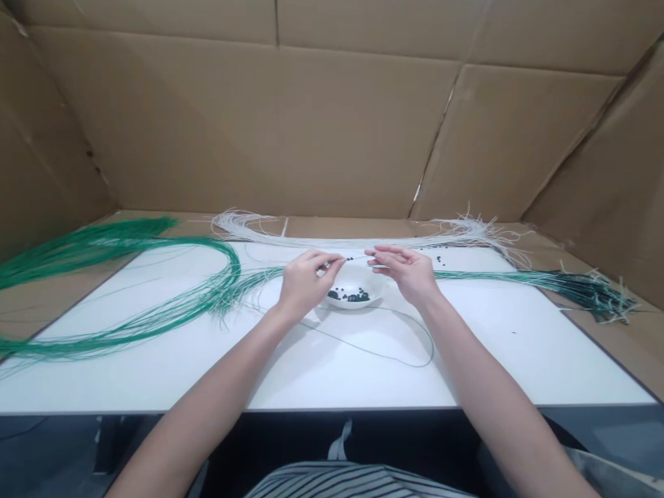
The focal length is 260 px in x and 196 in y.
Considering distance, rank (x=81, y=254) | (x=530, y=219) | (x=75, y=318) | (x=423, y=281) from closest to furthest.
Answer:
(x=423, y=281)
(x=75, y=318)
(x=81, y=254)
(x=530, y=219)

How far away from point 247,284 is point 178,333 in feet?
0.44

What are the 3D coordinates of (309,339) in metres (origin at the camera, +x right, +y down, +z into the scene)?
(-0.030, 0.166, 0.349)

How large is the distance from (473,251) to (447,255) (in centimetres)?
6.9

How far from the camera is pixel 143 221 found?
61.0cm

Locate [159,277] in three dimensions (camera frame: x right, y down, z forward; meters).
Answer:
(-0.301, 0.066, 0.455)

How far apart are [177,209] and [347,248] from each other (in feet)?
1.53

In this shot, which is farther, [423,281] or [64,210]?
[64,210]

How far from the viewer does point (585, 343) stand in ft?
1.18

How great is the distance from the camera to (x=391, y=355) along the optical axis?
32.6 cm

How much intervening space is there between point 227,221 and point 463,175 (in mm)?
611

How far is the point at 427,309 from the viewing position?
0.32 meters

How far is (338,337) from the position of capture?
13.88 inches

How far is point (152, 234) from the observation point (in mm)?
576

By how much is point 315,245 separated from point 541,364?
1.479 feet

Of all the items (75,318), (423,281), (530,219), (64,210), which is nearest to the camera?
(423,281)

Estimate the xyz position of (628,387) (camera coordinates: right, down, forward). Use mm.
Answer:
(364, 226, 300)

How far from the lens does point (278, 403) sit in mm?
271

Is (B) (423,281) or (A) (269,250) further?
(A) (269,250)

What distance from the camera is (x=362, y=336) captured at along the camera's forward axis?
0.35 meters

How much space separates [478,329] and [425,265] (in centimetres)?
17.4

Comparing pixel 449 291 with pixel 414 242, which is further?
pixel 414 242

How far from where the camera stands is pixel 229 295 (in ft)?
1.35
